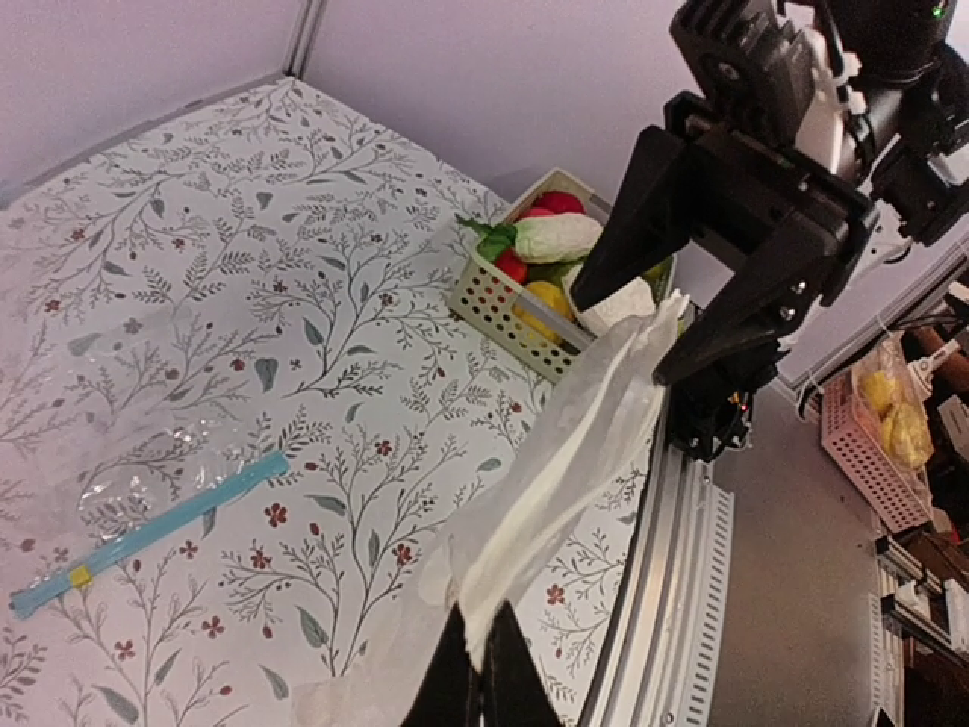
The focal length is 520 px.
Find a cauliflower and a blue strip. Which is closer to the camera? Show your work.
Cauliflower: at (567, 235), depth ≈ 52.3 cm
Blue strip: at (55, 586), depth ≈ 22.9 cm
Comparison: 22.9 < 52.3
Closer to the camera: blue strip
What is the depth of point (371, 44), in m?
0.694
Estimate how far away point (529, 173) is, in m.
0.736
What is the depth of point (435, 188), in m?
0.661
